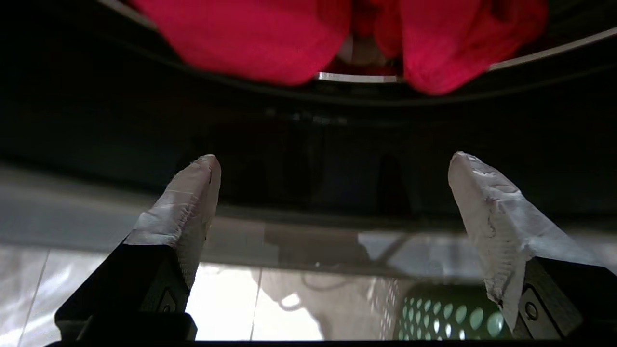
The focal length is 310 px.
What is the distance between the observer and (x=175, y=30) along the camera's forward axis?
6.57 inches

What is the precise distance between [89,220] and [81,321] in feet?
0.578

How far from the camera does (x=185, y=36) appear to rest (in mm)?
169

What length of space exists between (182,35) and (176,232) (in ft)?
0.430

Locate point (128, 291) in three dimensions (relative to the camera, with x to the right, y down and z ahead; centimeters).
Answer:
(-3.9, 2.5, 6.6)

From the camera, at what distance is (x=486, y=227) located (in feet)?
0.299

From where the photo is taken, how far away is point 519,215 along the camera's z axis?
0.082 meters

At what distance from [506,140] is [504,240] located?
0.123 metres

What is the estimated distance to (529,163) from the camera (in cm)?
17.3

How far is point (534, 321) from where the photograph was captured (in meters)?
0.072

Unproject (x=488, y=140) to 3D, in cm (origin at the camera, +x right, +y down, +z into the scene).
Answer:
(10.7, -2.0, 18.6)

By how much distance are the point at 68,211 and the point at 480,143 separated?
26.2cm

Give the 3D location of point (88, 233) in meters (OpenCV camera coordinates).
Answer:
(-0.149, 0.040, 0.207)

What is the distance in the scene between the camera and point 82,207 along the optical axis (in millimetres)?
196

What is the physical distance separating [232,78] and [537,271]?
0.564 feet

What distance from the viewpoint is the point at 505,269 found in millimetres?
83

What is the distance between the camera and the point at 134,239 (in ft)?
0.258
